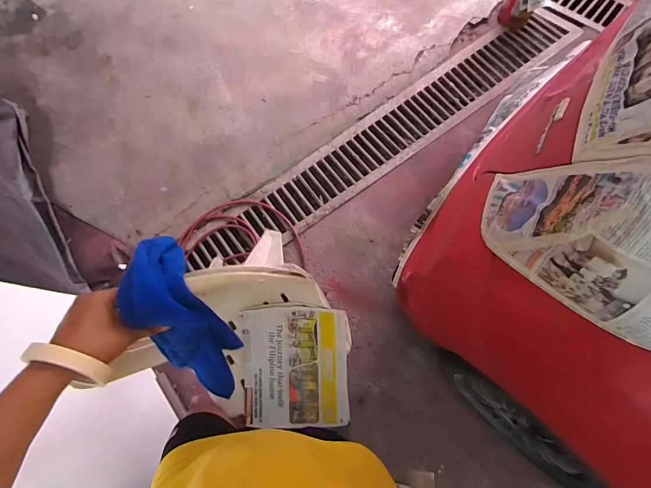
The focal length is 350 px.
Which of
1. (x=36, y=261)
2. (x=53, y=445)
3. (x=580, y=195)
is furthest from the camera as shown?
(x=36, y=261)

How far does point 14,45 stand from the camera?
196.6 centimetres

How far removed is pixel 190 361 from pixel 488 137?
1.134 m

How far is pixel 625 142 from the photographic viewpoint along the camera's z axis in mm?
464

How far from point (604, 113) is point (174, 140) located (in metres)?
1.694

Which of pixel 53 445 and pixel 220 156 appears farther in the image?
pixel 220 156

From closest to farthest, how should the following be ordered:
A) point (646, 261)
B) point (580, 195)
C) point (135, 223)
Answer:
point (646, 261), point (580, 195), point (135, 223)

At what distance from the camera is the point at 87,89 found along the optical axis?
182.0cm

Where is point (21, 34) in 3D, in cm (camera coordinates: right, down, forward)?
(-173.9, -119.9, 197.8)

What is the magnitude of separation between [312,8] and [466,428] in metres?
2.208

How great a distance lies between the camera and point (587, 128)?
1.775 feet

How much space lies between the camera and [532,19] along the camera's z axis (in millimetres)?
1874

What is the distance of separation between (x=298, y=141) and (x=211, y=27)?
0.858 metres

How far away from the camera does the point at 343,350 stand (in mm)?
889

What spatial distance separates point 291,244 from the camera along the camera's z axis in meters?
1.576

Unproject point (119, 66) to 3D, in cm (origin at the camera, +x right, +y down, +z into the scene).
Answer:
(-110.0, -94.5, 183.9)

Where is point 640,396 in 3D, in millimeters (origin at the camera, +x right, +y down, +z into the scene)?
(522, 252, 572)

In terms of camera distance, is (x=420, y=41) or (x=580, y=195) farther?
(x=420, y=41)

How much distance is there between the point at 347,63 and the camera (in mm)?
1784

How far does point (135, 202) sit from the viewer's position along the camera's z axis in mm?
1632

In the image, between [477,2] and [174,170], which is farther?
[477,2]

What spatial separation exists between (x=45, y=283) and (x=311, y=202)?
108.4 cm

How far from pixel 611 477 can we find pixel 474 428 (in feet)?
2.197
